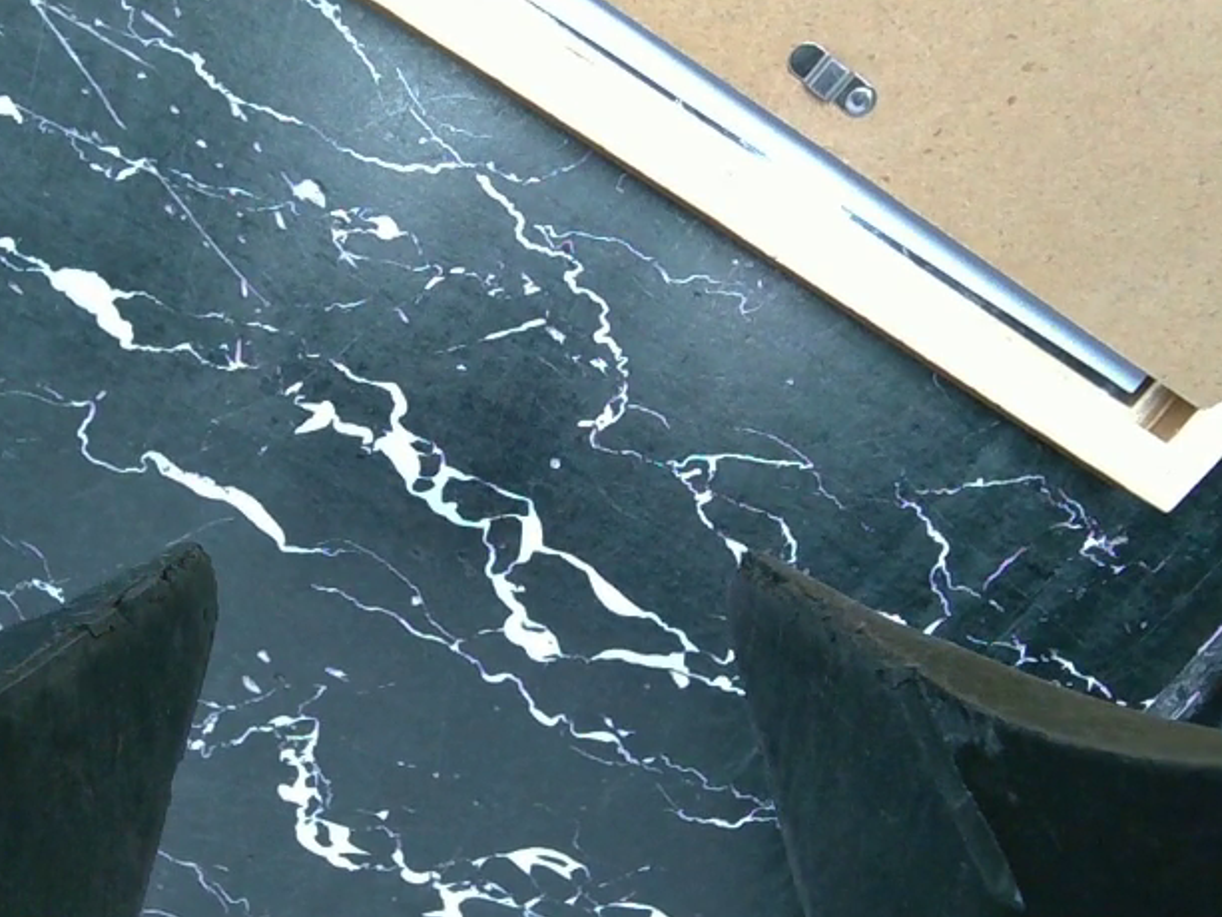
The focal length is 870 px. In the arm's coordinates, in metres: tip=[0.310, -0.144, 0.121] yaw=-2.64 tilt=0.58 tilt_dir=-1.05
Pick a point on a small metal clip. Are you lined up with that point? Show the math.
Small metal clip: at (836, 84)
Going straight down, the gripper lands at: (480, 415)
Gap right in the image: about 0.085 m
Gap up in the image: about 0.086 m
Image right, in the arm's axes = (cos(yaw), sin(yaw)) = (cos(-2.64), sin(-2.64)) = (-0.877, -0.481)
Image up, in the arm's axes = (-sin(yaw), cos(yaw)) = (0.481, -0.877)
Move = gap right * image right + gap up * image up = 0.085 * (-0.877, -0.481) + 0.086 * (0.481, -0.877) = (-0.033, -0.116) m
New position = tip + move = (0.310, -0.144) + (-0.033, -0.116) = (0.277, -0.260) m
Distance to move = sqrt((-0.033)^2 + (-0.116)^2) = 0.121 m
Lined up (within 0.02 m)? 0.121 >= 0.02, so no
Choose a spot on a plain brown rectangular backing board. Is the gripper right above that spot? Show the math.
Plain brown rectangular backing board: at (1099, 128)
Going straight down, the gripper lands at: (480, 415)
Gap right in the image: about 0.146 m
Gap up in the image: about 0.076 m
Image right, in the arm's axes = (cos(yaw), sin(yaw)) = (cos(-2.64), sin(-2.64)) = (-0.877, -0.481)
Image up, in the arm's axes = (-sin(yaw), cos(yaw)) = (0.481, -0.877)
Move = gap right * image right + gap up * image up = 0.146 * (-0.877, -0.481) + 0.076 * (0.481, -0.877) = (-0.091, -0.137) m
New position = tip + move = (0.310, -0.144) + (-0.091, -0.137) = (0.219, -0.281) m
Distance to move = sqrt((-0.091)^2 + (-0.137)^2) = 0.164 m
Lined up (within 0.02 m)? 0.164 >= 0.02, so no
